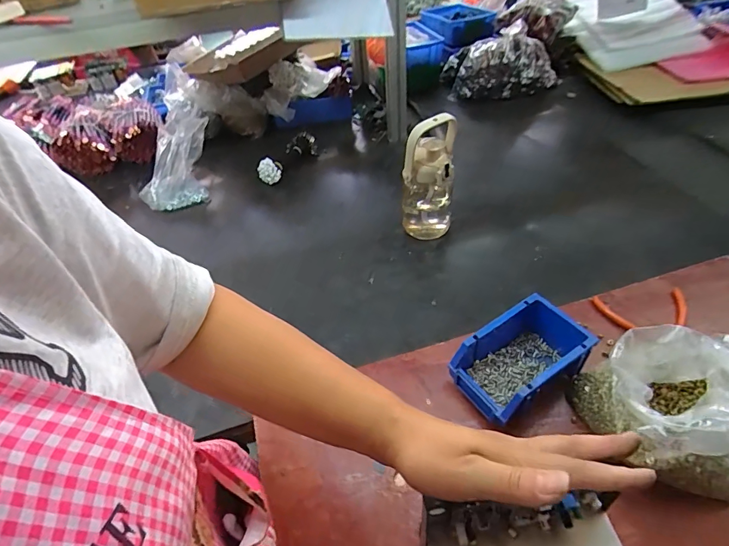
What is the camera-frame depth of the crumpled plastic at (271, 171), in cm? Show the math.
Edges: (269, 157), (269, 185)
Actual size across the line of sight ≈ 7.0 cm
Apparent size = 185 - 157 = 28 px
Focal length ≈ 420 px
Distance = focal length * actual size / apparent size = 420 * 7.0 / 28 = 105.0 cm
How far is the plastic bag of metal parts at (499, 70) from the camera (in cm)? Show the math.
Edges: (439, 80), (550, 58)
Actual size across the line of sight ≈ 33.6 cm
Apparent size = sqrt((550 - 439)^2 + (80 - 58)^2) = 113 px
Distance = focal length * actual size / apparent size = 420 * 33.6 / 113 = 124.9 cm
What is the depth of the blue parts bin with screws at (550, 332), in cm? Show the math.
Edges: (467, 398), (574, 320)
Actual size across the line of sight ≈ 17.5 cm
Apparent size = sqrt((574 - 467)^2 + (398 - 320)^2) = 132 px
Distance = focal length * actual size / apparent size = 420 * 17.5 / 132 = 55.7 cm
